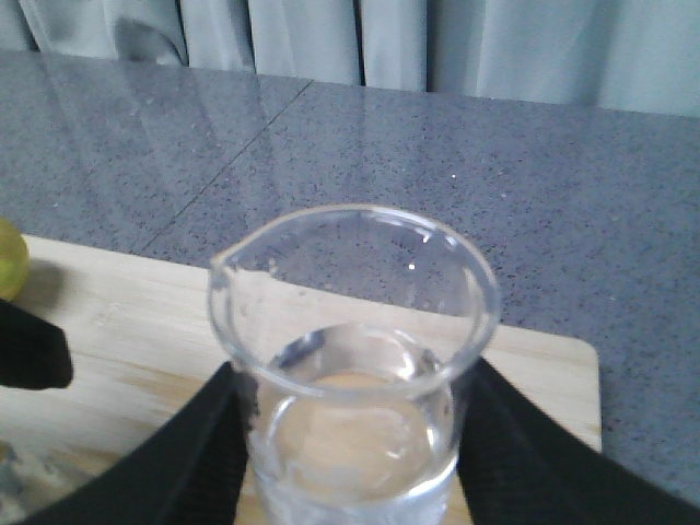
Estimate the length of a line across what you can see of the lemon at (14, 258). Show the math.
Real size ≈ 3.6 cm
Edge pixels: (14, 226), (14, 298)
Apparent size = 298 − 226 = 72 px
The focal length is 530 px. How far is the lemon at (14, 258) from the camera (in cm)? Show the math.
Depth = focal length × real size ÷ apparent size = 530 × 3.6 ÷ 72 = 26.5 cm
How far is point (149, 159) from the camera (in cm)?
44.2
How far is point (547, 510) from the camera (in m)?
0.071
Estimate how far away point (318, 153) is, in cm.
44.2
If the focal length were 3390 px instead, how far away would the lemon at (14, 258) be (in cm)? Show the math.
Depth = focal length × real size ÷ apparent size = 3390 × 3.6 ÷ 72 = 169.5 cm
